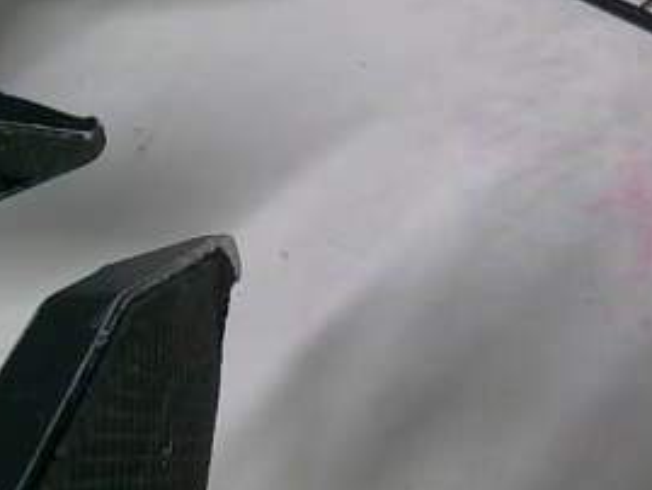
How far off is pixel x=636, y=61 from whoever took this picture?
Roughly 0.180 metres.
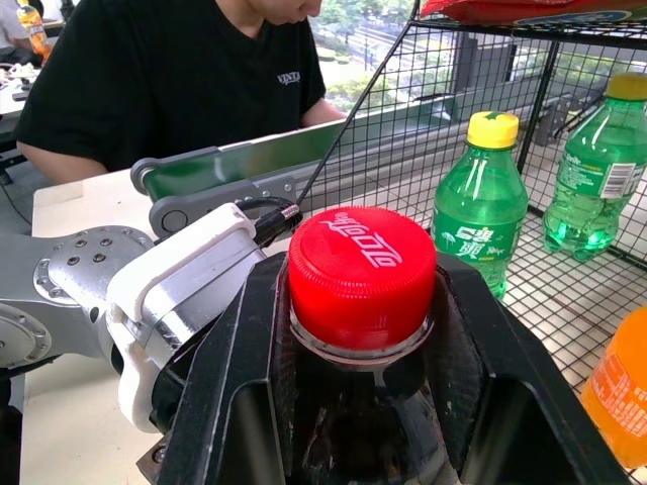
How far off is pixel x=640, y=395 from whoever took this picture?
Roughly 0.189 metres.
